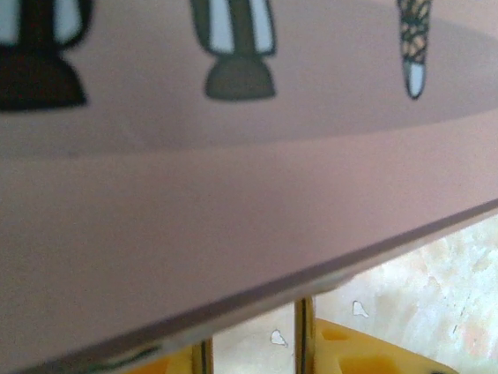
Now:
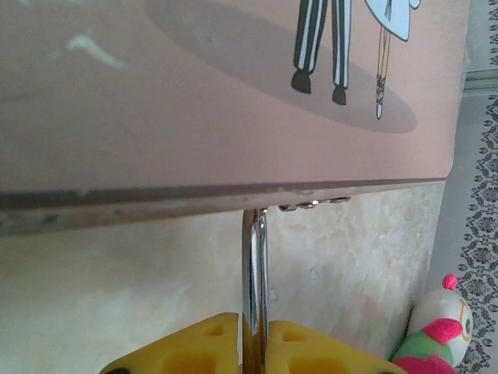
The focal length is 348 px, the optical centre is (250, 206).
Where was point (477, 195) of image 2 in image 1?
out of view
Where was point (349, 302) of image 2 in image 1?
[430, 346]
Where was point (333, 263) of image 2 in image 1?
[398, 292]
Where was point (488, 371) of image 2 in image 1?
out of view
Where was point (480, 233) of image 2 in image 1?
out of view
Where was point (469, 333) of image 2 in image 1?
out of view
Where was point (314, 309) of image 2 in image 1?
hidden
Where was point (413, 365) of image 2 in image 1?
out of view
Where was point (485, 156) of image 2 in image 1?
out of view
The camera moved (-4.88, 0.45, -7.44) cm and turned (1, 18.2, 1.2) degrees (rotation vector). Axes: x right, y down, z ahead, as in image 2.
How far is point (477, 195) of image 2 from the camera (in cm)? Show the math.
In image 1: out of view, so can't triangulate
Estimated depth: about 66.9 cm
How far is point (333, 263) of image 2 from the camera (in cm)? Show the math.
In image 1: (398, 292)
Lens distortion: small
Corrected for the turn = (398, 292) rotated by (-1, -18.2, -1.2) degrees = (281, 290)
Disparity in x = 281 - 333 = -52 px
Pixels from centre = 281 - 250 = 31 px
Depth = (focal length * move right - pixels from centre * move ahead) / disparity = (348 * (-4.88) - 31 * (-7.44)) / (-52) = (-1698.24 - (-230.64)) / (-52) = -1467.6 / (-52) = 28.2 cm
